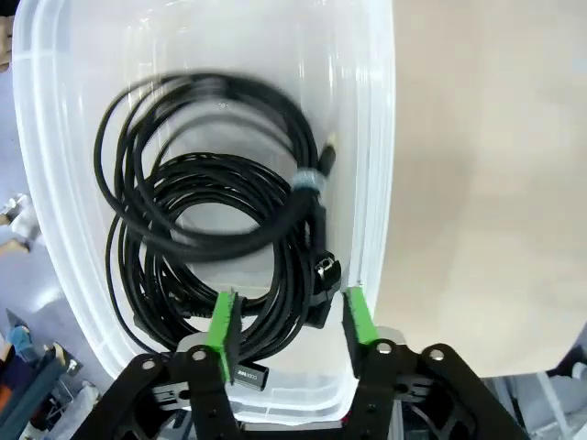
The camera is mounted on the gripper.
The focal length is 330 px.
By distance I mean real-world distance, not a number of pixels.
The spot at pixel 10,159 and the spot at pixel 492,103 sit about 2.10 m from each other.
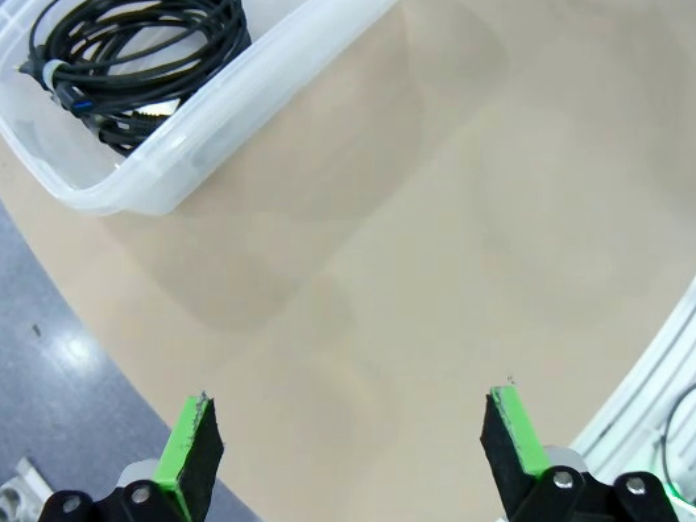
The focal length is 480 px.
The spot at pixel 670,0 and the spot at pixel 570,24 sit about 0.16 m from each other.
